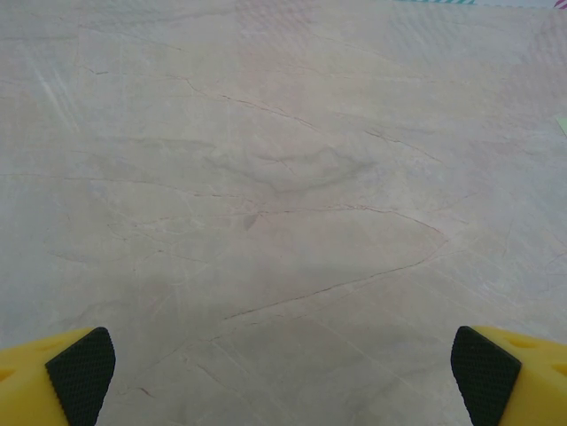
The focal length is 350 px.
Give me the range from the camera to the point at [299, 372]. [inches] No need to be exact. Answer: About 5 inches from the camera.
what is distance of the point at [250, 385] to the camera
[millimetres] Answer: Looks like 135 millimetres.
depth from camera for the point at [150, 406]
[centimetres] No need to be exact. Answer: Approximately 13 centimetres.
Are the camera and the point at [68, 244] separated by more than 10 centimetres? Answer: Yes.
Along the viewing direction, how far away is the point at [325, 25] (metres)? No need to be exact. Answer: About 0.32 metres.
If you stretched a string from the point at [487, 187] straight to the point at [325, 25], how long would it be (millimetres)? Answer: About 212 millimetres apart.
